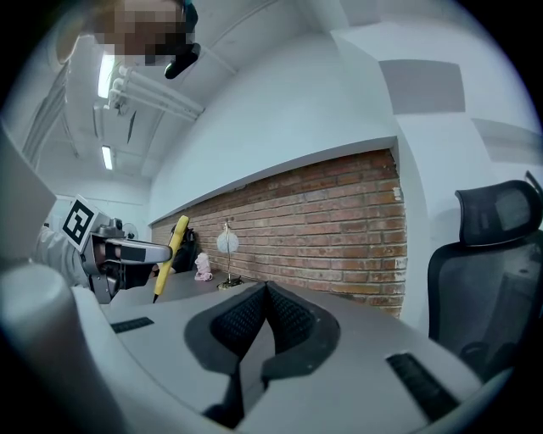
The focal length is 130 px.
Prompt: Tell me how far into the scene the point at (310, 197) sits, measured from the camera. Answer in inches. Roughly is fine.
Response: approx. 26 inches

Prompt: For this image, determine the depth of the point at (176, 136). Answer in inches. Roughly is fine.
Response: approx. 80 inches

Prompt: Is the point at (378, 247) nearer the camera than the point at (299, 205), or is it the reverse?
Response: the point at (378, 247)

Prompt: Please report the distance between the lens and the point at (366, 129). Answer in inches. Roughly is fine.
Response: approx. 15 inches

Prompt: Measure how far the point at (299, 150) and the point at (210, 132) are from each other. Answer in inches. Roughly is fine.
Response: approx. 43 inches

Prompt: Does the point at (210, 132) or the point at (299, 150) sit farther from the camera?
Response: the point at (210, 132)

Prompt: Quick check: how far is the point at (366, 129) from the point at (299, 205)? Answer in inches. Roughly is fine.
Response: approx. 19 inches

